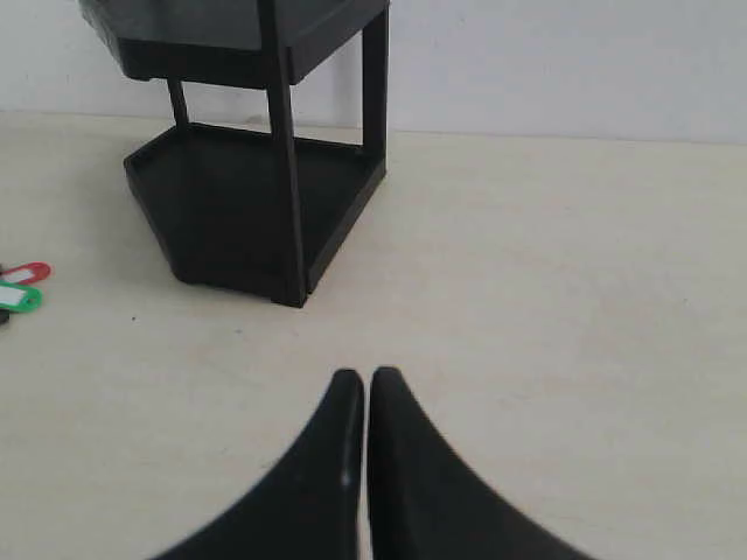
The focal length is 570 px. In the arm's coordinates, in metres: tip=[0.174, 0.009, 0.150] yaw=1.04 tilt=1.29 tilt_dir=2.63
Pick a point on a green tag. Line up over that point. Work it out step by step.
Green tag: at (20, 292)
Where the gripper would land: below the picture
Error right in the picture ≈ -0.254 m
Error up in the picture ≈ 0.241 m
Picture right, in the arm's axes = (cos(yaw), sin(yaw)) = (cos(1.04), sin(1.04)) = (0.506, 0.862)
Picture up, in the arm's axes = (-sin(yaw), cos(yaw)) = (-0.862, 0.506)
Move = error right * picture right + error up * picture up = -0.254 * (0.506, 0.862) + 0.241 * (-0.862, 0.506) = (-0.336, -0.097) m
Goal = tip + move = (0.174, 0.009) + (-0.336, -0.097) = (-0.162, -0.088) m
Length of the move = sqrt((-0.336)^2 + (-0.097)^2) = 0.350 m
Lined up to begin with (within 0.02 m)? 0.350 >= 0.02, so no
